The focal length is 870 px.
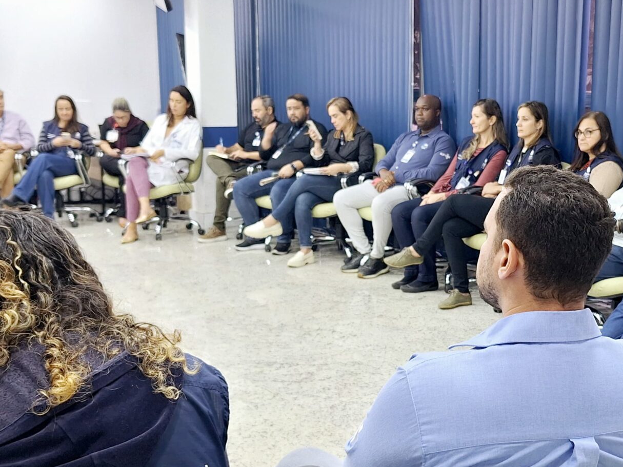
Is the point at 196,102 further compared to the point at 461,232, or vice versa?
the point at 196,102

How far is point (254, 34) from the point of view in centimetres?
881

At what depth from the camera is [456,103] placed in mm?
6379

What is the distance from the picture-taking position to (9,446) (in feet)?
4.21

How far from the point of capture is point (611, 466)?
133 centimetres

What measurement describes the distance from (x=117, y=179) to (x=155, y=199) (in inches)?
25.0

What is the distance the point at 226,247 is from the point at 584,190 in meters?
5.81

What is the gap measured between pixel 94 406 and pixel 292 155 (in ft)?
19.4

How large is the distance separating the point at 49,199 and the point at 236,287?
3.23 meters

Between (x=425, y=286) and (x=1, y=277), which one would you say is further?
(x=425, y=286)

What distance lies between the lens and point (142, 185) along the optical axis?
25.1 feet

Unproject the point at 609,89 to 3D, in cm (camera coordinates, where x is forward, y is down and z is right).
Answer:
(525, -90, 185)

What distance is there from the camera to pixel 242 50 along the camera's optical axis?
352 inches

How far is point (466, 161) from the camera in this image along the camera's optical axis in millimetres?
5711

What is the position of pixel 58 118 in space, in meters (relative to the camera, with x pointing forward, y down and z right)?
(8.64, -1.09, -2.36)

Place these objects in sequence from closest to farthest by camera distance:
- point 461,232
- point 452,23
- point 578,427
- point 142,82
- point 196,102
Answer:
point 578,427 → point 461,232 → point 452,23 → point 196,102 → point 142,82

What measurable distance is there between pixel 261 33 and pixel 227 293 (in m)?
3.91

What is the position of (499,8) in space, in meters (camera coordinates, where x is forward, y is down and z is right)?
(5.93, -1.56, 1.30)

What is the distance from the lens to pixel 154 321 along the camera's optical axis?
4921mm

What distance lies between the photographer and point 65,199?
367 inches

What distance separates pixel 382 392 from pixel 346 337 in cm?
323

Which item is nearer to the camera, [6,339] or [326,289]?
[6,339]

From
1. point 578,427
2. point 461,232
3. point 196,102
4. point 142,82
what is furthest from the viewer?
point 142,82
